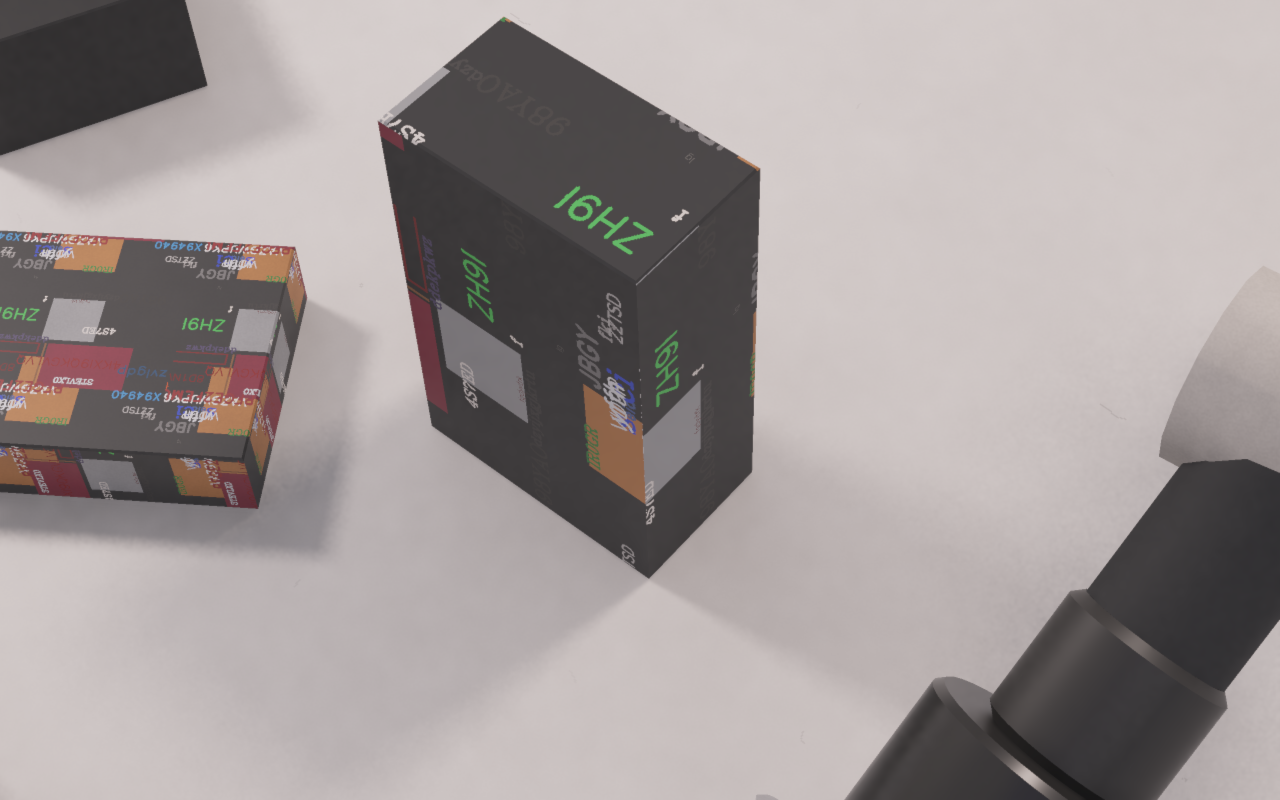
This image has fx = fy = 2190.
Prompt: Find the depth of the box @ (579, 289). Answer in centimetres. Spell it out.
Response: Sixty-seven centimetres

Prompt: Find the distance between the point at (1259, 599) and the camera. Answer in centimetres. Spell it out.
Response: Fifty-four centimetres

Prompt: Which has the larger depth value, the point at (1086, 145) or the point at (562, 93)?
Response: The point at (1086, 145)

